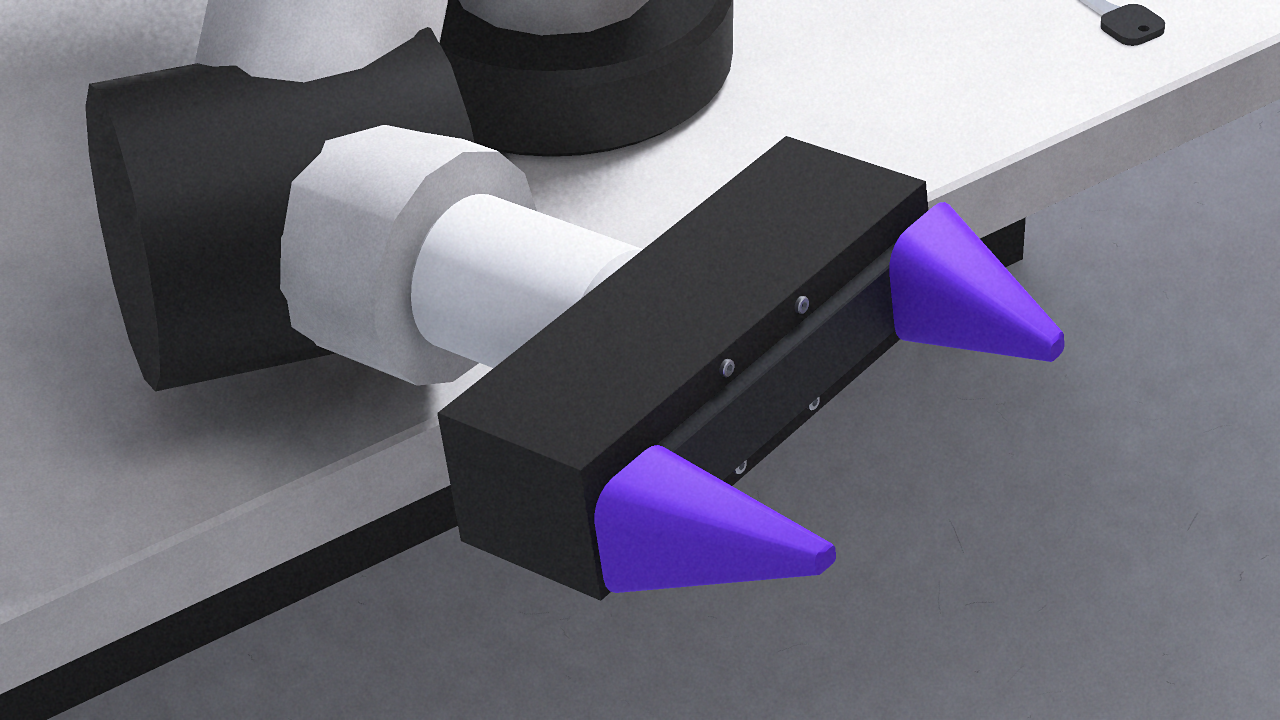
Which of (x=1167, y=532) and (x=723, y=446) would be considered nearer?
(x=723, y=446)

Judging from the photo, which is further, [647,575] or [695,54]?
[695,54]

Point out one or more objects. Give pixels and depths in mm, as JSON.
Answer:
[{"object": "key", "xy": [1128, 22], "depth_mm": 1339}]

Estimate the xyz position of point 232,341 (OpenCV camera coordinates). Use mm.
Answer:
(-121, -5, 1116)

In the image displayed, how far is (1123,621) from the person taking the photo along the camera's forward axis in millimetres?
2252

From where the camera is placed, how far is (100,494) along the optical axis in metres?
1.144

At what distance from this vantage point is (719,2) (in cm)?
129.5

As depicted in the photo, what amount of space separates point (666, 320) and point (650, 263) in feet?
0.095

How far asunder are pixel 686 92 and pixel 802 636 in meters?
0.996

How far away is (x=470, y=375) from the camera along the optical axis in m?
1.189

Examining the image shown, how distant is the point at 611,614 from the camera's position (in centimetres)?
226.1

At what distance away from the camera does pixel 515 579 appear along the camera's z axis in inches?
90.00

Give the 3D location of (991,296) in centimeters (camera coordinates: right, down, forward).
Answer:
(9.8, -1.8, 104.9)

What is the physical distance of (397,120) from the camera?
3.653 ft

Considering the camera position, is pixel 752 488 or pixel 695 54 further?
pixel 752 488

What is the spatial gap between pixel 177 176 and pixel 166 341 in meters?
0.049

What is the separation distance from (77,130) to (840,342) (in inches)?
13.99

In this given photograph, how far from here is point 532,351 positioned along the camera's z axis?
1.031 metres
